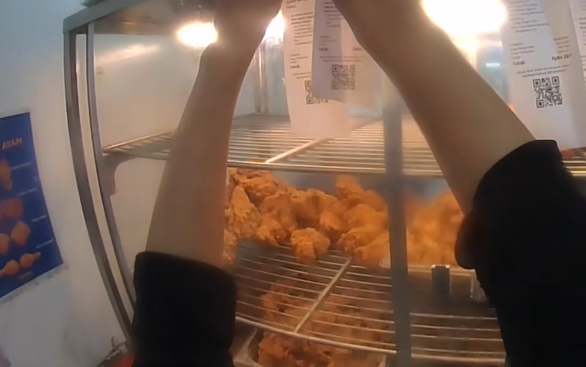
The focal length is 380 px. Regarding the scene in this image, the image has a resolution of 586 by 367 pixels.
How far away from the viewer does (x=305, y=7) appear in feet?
0.989

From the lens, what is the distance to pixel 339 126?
32.7cm

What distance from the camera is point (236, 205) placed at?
2.565 feet

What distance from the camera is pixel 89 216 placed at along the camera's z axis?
24.14 inches

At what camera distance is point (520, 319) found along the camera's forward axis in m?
0.153

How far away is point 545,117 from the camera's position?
0.703 feet

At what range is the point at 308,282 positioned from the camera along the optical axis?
0.754 meters

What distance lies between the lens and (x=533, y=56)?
0.210 meters

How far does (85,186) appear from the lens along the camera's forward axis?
601 mm
